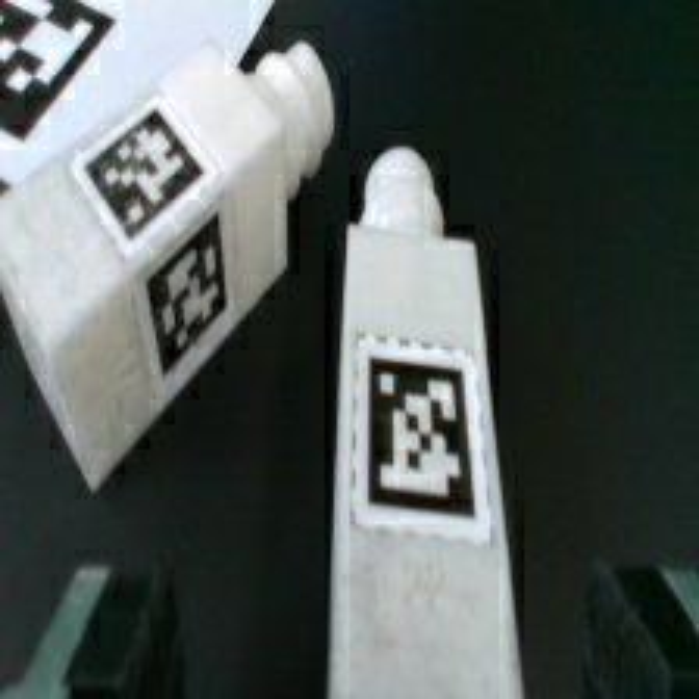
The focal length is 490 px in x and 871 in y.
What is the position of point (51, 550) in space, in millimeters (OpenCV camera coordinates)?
(-68, 26, 111)

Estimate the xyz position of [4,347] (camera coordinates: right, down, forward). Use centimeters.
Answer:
(-9.2, 0.1, 13.0)

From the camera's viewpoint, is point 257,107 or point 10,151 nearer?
point 257,107

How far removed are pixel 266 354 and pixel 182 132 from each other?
0.039m

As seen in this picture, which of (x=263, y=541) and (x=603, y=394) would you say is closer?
(x=263, y=541)

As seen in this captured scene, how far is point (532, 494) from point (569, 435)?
0.057 feet

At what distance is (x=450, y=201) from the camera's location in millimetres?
168

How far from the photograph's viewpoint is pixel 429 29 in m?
0.208

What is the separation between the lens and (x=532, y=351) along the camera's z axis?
14.6 cm

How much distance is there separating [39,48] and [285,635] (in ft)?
0.505

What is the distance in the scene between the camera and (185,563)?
11.3cm

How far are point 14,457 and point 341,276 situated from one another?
89mm

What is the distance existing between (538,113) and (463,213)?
0.050 meters

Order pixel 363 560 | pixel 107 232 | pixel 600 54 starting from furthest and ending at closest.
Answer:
pixel 600 54, pixel 107 232, pixel 363 560

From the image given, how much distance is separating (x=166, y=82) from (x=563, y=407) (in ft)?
0.390

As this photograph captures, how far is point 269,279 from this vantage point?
0.144m

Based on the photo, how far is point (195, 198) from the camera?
115 millimetres

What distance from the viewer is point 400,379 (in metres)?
0.099

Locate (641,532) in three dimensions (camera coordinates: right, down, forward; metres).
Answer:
(0.073, 0.027, 0.126)

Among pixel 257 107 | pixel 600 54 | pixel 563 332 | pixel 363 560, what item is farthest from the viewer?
pixel 600 54

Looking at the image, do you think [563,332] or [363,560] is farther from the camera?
[563,332]

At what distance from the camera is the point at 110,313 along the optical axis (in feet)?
0.339

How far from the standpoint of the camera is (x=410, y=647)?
7.8cm
